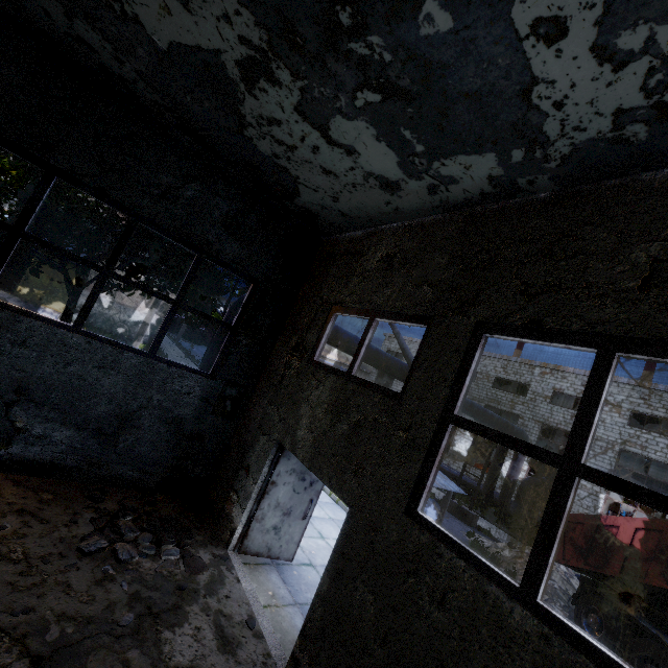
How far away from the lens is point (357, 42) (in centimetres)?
338

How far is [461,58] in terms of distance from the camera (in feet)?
10.2

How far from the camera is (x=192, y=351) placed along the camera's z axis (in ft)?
134

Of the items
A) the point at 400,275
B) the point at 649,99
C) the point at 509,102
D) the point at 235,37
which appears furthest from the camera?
the point at 400,275

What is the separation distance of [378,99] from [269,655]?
722cm

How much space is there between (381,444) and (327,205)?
15.8 ft

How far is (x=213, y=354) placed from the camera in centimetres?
924

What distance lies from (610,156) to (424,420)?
11.3 feet

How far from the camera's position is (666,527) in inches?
314

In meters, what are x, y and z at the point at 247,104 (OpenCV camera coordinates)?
(-1.28, -3.40, 4.96)

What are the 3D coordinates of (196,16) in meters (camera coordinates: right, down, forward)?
(-1.59, -3.69, 3.87)

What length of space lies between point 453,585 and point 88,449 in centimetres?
660

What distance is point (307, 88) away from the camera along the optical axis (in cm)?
420

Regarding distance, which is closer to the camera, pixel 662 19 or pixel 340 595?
pixel 662 19

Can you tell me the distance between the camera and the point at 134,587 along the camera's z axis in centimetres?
462

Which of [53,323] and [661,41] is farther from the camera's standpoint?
[53,323]

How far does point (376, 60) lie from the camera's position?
348cm

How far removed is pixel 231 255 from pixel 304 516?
5.71 m

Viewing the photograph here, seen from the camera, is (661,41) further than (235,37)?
No

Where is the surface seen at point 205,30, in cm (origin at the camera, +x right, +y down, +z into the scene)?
(-155, -365, 402)

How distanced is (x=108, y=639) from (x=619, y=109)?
7535 millimetres

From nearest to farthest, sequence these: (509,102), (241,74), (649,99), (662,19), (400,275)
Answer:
(662,19)
(649,99)
(509,102)
(241,74)
(400,275)

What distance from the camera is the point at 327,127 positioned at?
4.73 meters
